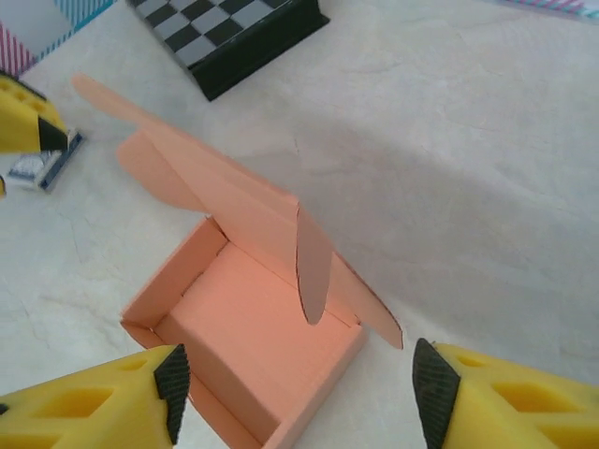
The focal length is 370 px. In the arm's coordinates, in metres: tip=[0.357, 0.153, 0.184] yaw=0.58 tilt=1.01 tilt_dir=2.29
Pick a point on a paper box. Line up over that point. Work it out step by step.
Paper box: pixel (267, 308)
Spot straight below the gripper: (358, 413)
Offset right in the picture: about -0.064 m
Offset up in the picture: about 0.075 m
Picture right, in the arm's axes = (cos(yaw), sin(yaw)) = (cos(0.58), sin(0.58)) = (0.836, 0.548)
Picture up, in the arm's axes = (-sin(yaw), cos(yaw)) = (-0.548, 0.836)
Move = offset right * picture right + offset up * picture up = -0.064 * (0.836, 0.548) + 0.075 * (-0.548, 0.836) = (-0.095, 0.028) m
New position = tip + move = (0.357, 0.153) + (-0.095, 0.028) = (0.262, 0.181) m
Distance to move = sqrt((-0.095)^2 + 0.028^2) = 0.099 m
Lined up to begin with (within 0.02 m)? 0.099 >= 0.02, so no
